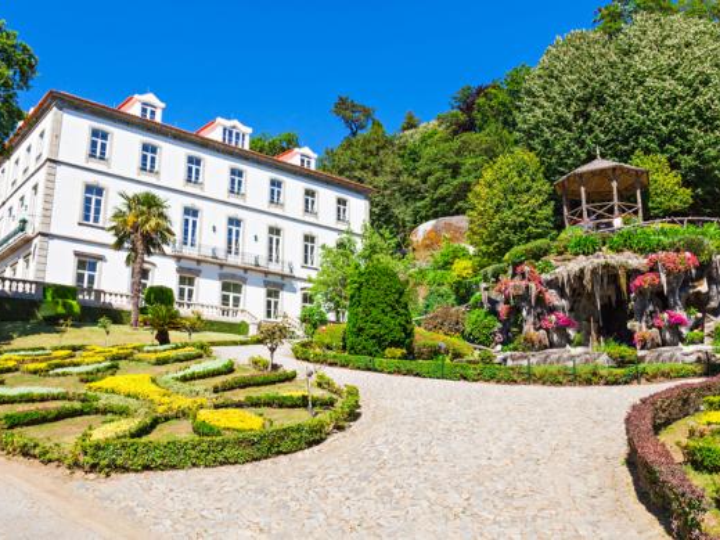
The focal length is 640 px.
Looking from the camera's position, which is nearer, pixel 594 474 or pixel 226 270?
pixel 594 474

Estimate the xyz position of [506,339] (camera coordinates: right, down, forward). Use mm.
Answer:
(6865, 3287, 30312)

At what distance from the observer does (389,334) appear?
24.8 metres

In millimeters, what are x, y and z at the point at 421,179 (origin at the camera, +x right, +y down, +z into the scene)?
(5338, -7854, 55856)

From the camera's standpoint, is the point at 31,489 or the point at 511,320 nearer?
the point at 31,489

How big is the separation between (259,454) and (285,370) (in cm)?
896

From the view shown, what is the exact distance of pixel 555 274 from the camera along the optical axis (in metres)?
27.8

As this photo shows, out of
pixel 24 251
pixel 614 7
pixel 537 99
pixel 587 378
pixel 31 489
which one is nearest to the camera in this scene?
pixel 31 489

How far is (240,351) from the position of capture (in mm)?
27192

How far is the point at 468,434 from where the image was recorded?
1383 centimetres

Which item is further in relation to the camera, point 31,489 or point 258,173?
point 258,173

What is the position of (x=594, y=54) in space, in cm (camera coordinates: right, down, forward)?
(1530, -1404, 4206)

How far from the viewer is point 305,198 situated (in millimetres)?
46367

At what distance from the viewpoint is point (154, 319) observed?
90.5ft

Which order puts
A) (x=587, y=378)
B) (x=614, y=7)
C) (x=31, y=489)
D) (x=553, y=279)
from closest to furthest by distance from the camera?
(x=31, y=489) → (x=587, y=378) → (x=553, y=279) → (x=614, y=7)

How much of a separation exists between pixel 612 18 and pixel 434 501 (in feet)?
175

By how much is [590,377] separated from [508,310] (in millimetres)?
9496

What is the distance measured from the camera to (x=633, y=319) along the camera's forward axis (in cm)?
2662

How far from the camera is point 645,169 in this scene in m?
33.3

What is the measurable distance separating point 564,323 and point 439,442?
15682mm

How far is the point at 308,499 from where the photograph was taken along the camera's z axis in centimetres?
1018

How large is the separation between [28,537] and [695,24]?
46.8 m

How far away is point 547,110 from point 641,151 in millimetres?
6836
